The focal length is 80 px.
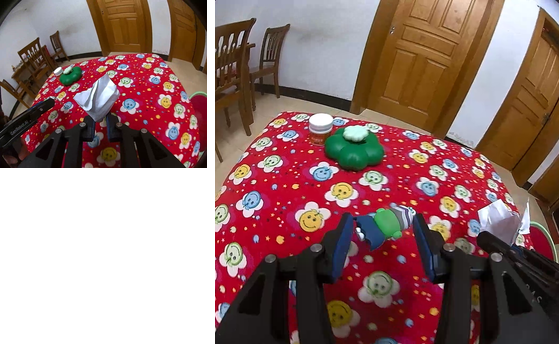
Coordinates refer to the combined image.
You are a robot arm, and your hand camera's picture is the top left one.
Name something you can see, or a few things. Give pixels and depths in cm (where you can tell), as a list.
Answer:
- thin chain (56, 98)
- red stool (199, 106)
- crumpled white paper (99, 95): 8.6 cm

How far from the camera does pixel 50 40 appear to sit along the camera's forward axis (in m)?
1.533

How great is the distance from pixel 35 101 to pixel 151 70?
1.534ft

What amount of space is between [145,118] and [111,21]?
1.648 m

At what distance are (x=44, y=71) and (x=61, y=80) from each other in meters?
1.118

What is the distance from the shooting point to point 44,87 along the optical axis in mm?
309

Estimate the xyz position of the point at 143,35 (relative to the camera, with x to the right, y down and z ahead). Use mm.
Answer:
(763, -971, 1090)

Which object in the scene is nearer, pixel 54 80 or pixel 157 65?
pixel 157 65

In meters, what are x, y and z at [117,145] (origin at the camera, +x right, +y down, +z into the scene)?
(0.026, 0.098, 0.111)

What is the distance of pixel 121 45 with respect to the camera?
4.705ft

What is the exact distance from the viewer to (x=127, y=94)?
0.591ft

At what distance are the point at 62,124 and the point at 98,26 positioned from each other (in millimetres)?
1529

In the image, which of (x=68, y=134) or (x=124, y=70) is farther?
(x=124, y=70)

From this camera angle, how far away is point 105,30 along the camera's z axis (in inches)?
50.85

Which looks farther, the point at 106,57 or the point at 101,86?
the point at 106,57

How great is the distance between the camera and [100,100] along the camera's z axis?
8.4 centimetres

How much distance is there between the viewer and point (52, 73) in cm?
39.1

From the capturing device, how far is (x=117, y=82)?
214 millimetres
